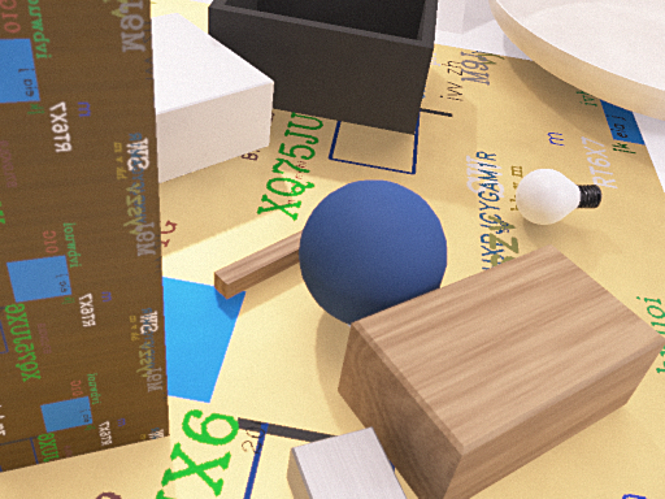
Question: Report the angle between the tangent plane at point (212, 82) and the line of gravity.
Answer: Around 90°

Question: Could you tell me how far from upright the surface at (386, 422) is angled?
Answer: Around 0°

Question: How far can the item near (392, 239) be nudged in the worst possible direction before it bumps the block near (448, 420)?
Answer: Around 4 mm

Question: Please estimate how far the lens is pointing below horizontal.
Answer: Around 40°

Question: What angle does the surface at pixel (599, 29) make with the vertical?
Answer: Around 90°

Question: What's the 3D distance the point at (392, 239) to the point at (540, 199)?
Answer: Around 117 mm

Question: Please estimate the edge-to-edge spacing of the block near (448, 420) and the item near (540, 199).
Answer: Around 55 mm

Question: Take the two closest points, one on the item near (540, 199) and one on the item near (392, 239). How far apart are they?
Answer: Around 74 mm

